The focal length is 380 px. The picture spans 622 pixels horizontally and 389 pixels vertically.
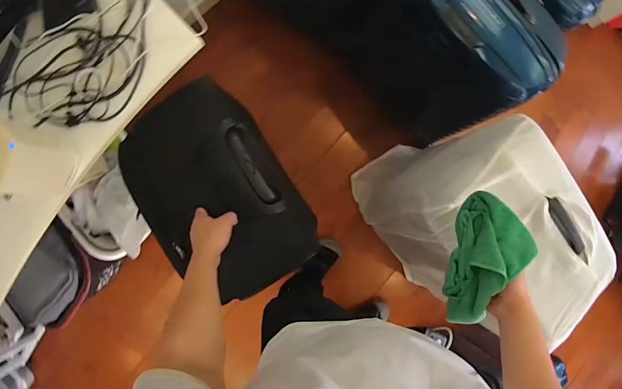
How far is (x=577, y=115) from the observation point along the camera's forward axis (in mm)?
1487

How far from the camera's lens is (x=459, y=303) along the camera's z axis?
50.9 cm

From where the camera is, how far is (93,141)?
1.802ft

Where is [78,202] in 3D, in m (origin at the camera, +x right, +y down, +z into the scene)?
(-0.677, 0.044, 0.958)

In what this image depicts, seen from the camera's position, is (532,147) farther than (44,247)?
No

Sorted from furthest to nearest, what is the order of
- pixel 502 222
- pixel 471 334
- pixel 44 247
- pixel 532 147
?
pixel 471 334
pixel 44 247
pixel 532 147
pixel 502 222

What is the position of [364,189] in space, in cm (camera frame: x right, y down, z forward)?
(18.5, -1.8, 131.9)

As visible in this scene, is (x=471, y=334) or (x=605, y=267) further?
(x=471, y=334)

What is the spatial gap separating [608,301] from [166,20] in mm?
1907

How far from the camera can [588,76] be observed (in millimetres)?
1485

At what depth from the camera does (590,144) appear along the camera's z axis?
151.6 cm

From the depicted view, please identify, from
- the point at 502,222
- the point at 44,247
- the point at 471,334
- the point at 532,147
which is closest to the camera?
the point at 502,222

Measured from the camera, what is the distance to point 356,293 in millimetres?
1359

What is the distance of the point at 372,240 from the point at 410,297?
26.3cm

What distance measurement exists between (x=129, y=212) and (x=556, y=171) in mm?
1010

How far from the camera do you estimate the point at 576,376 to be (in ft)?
4.807

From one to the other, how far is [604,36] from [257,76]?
185.7 cm

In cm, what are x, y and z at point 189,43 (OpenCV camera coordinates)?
(-20.6, -23.9, 57.0)

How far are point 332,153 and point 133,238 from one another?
0.751 metres

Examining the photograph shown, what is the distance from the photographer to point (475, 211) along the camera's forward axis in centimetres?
54.0

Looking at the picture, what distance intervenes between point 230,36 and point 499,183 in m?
1.000

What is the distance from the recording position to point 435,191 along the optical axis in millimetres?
714

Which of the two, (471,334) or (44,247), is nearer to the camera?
(44,247)
